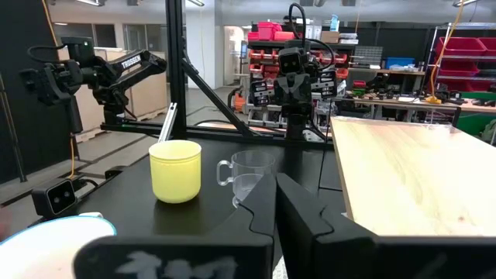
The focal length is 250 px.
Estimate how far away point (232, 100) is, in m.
4.212
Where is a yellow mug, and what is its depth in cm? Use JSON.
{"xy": [169, 192], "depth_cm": 41.5}
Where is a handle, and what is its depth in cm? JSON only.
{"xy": [222, 183], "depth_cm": 44.0}
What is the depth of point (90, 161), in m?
2.741
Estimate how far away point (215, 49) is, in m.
4.316
